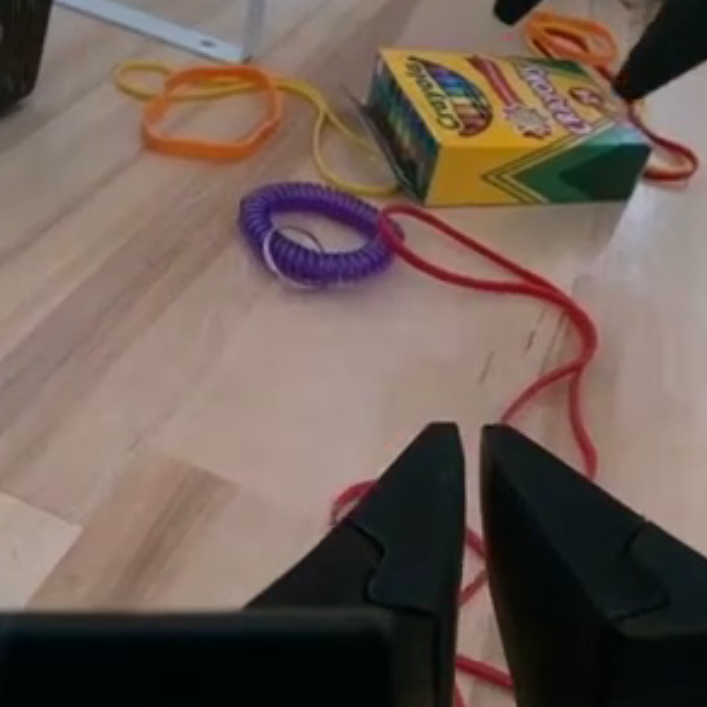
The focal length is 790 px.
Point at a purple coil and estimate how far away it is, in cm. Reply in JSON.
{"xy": [313, 269], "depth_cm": 24.7}
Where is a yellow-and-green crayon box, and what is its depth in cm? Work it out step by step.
Position in the image: (502, 129)
Edge pixels: (370, 124), (646, 140)
Size in pixels = sqrt((646 - 370)^2 + (140 - 124)^2) = 276 px
Actual size: about 11.2 cm
Distance = focal length * actual size / size in pixels = 790 * 11.2 / 276 = 32.1 cm
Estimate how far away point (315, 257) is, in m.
0.248
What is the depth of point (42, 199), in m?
0.253
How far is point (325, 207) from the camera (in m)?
0.277
